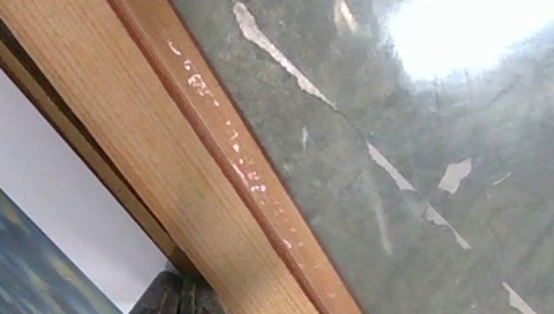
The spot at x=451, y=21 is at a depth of 13.7 cm.
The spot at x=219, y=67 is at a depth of 13.0 cm.
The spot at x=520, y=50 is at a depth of 14.3 cm.
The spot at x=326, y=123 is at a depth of 14.2 cm.
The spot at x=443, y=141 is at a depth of 15.0 cm.
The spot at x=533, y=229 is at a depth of 16.8 cm.
